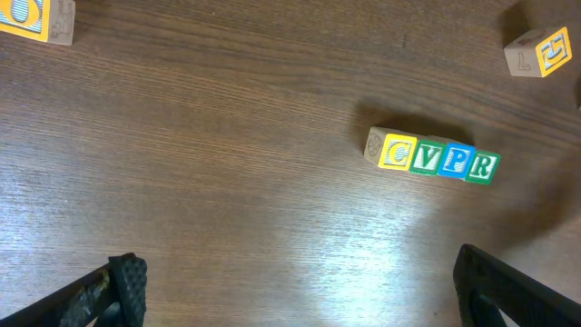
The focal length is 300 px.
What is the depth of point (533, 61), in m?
0.251
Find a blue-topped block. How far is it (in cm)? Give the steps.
Pixel: (458, 153)
Edges: (451, 177), (462, 145)
Span in pixels = sqrt((462 - 451)^2 + (177 - 145)^2) = 34 px
Real span: about 3.1 cm
Distance from the camera = focal length * real span / span in pixels = 300 * 3.1 / 34 = 27.4 cm
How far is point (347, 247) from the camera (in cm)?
30.8
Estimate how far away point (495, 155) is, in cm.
26.9
